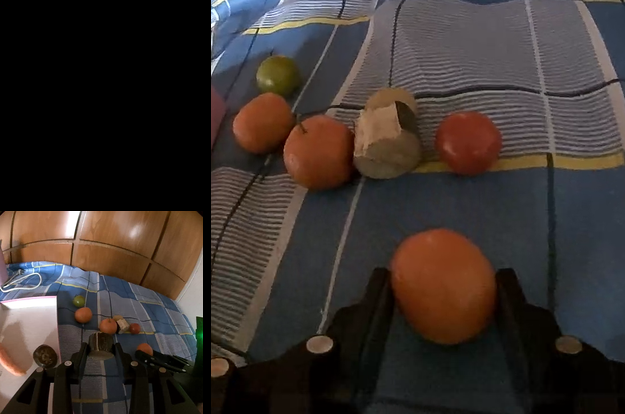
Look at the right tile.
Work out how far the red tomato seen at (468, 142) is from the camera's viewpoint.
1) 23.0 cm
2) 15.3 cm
2
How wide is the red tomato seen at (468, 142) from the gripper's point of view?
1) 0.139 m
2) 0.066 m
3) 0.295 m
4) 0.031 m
4
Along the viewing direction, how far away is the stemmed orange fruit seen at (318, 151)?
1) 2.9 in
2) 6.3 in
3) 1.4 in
2
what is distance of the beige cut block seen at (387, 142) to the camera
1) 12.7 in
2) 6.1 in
2
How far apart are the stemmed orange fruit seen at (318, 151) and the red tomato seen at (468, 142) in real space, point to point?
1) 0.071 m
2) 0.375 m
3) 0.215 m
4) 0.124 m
1
